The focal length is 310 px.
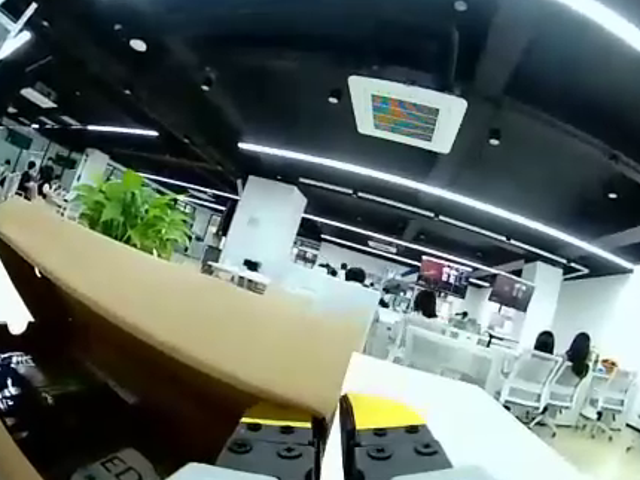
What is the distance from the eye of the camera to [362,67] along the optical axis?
2.281 meters

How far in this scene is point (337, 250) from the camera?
4.774m

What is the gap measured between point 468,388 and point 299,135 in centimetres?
338.9

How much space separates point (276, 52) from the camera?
2.338 meters

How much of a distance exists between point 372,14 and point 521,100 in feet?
4.303

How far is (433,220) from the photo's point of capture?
14.932 feet

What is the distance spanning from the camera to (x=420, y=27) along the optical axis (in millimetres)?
1688

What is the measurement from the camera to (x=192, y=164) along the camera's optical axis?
15.473ft

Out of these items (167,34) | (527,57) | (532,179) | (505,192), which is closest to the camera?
(527,57)

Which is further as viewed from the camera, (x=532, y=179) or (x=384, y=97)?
(x=532, y=179)

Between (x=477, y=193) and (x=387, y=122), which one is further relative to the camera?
(x=477, y=193)

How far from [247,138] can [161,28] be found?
2.099 m

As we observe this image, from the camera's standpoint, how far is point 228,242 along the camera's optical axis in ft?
16.044

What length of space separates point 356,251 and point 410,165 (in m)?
1.659

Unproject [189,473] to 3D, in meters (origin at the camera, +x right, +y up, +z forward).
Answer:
(-0.030, -0.054, 0.053)

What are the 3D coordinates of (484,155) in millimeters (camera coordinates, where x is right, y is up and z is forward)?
(1678, 882, 2816)

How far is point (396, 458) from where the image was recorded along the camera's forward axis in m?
0.062

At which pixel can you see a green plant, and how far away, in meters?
(133, 214), 0.681 meters
